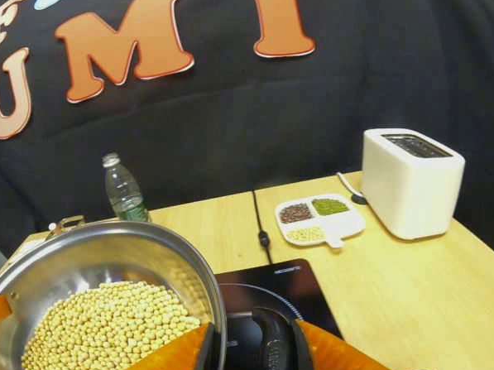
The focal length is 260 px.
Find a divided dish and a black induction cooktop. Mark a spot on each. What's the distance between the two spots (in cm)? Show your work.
Divided dish: pixel (319, 218), depth ≈ 51.0 cm
Black induction cooktop: pixel (288, 281), depth ≈ 33.8 cm
Gap in the image plane ≈ 12.4 cm
Depth gap = 51.0 − 33.8 = 17.2 cm
Total distance = √(gap in the image plane² + depth gap²) = √(12.4² + 17.2²) = 21.2 cm
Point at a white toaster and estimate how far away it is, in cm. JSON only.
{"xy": [413, 180], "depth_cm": 34.0}
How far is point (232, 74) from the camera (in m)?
0.597
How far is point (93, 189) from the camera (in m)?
0.736
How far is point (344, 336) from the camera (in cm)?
28.5
